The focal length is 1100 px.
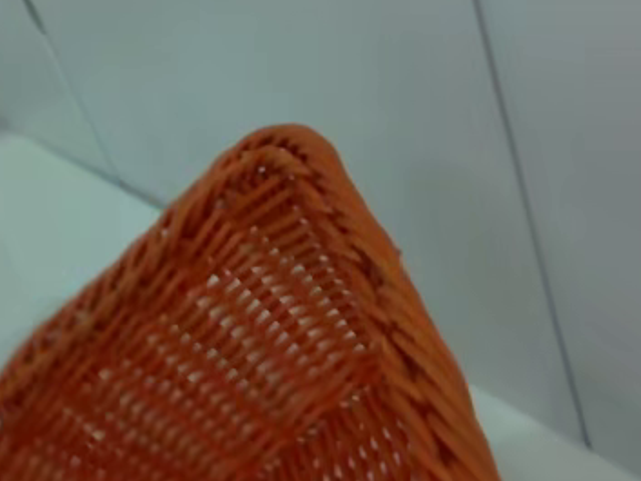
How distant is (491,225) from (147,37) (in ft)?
0.71

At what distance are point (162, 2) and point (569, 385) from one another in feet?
0.80

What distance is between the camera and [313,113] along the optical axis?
45.1cm

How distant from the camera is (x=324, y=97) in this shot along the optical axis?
0.43 meters

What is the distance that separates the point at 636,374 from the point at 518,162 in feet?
0.29

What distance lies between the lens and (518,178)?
36.9 centimetres

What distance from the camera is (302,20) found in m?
0.41

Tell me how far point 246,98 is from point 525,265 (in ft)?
0.52

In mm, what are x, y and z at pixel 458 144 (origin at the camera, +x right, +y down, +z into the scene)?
(47, -33, 384)

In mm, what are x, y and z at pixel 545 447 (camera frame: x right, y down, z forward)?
(92, 85, 461)

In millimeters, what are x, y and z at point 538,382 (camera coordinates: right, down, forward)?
(86, 56, 446)

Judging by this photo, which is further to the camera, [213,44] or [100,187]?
[100,187]

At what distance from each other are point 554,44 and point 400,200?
0.13 metres

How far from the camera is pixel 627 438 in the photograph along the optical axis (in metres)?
0.42

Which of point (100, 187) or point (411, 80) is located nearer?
point (411, 80)

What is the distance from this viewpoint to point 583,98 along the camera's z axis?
12.66 inches

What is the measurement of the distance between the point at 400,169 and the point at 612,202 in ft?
0.34

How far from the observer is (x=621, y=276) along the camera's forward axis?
0.36 meters

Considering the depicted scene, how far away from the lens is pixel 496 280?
421mm

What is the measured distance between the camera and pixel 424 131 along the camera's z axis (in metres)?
0.40
